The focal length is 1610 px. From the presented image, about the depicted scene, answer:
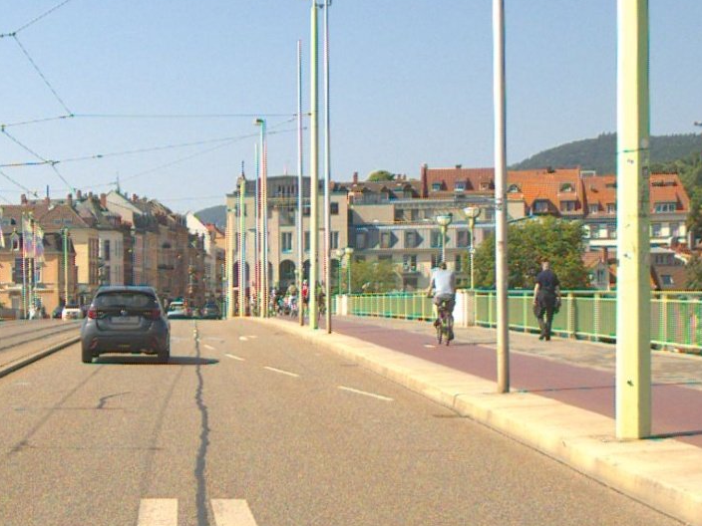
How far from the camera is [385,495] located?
1210cm

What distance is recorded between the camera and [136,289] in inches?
1230

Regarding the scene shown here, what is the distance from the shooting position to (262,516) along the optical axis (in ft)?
35.7

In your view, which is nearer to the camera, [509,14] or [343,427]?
[343,427]

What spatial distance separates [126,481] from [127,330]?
18.3m

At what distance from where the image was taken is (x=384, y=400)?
21.6 m

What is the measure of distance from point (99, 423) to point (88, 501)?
651 cm

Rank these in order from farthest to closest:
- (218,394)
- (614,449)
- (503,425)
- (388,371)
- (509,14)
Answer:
(388,371)
(218,394)
(509,14)
(503,425)
(614,449)

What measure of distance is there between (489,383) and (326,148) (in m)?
25.0

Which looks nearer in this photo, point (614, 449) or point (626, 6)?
point (614, 449)

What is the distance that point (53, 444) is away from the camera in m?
15.2

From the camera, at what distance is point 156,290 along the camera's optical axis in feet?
106

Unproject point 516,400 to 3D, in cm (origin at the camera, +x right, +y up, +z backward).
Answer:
(185, -150, -1866)

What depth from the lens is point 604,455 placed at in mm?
13420

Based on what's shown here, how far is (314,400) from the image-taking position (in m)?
21.7

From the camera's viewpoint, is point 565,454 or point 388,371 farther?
point 388,371

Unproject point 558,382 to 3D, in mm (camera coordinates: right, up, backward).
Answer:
(2724, -1515, -21889)

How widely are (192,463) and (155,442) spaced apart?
181 cm

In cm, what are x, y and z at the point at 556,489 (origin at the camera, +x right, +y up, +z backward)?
(156, -166, -1266)

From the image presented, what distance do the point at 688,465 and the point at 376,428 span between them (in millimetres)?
5712

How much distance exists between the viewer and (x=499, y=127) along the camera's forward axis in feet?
67.5

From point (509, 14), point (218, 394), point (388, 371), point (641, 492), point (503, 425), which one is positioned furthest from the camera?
point (388, 371)

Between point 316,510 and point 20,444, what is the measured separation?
196 inches
